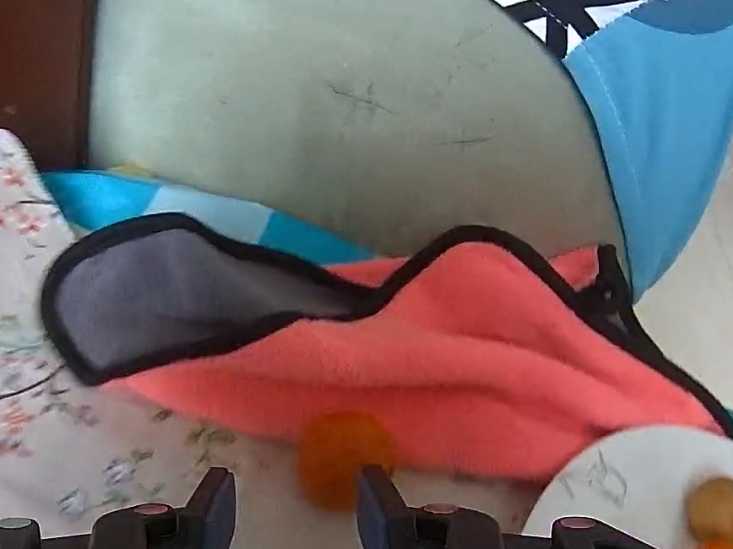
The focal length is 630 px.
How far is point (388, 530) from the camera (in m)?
0.105
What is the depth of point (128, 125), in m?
0.322
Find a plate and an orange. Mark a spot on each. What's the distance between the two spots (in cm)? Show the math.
Plate: at (633, 480), depth ≈ 21.3 cm
Orange: at (338, 446), depth ≈ 20.0 cm
Gap in the image plane ≈ 11.7 cm
Depth gap = 21.3 - 20.0 = 1.3 cm
Straight-line distance = √(gap in the image plane² + depth gap²) = √(11.7² + 1.3²) = 11.8 cm
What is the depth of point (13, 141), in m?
0.234
